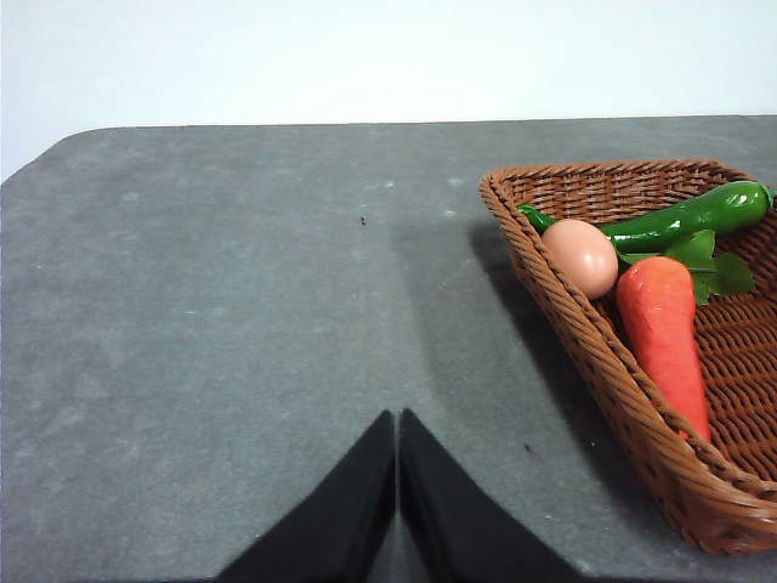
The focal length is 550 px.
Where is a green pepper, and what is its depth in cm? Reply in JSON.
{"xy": [692, 215], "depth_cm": 37.1}
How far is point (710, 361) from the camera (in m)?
0.306
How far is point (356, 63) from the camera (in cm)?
66.8
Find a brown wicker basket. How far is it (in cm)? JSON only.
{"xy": [583, 329], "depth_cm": 24.7}
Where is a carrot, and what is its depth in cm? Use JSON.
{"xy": [664, 334], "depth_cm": 27.6}
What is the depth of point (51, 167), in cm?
57.9
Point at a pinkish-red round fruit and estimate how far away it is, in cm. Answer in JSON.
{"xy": [582, 255], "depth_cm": 33.2}
